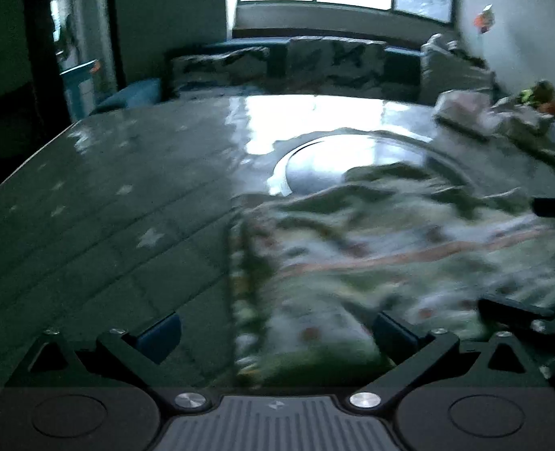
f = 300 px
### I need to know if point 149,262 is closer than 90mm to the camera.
Nope.

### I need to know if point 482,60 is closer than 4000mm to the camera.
Yep.

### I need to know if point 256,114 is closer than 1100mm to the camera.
Yep.

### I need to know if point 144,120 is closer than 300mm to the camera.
Nope.

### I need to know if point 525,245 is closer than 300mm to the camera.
Yep.

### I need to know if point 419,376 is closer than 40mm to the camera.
Nope.

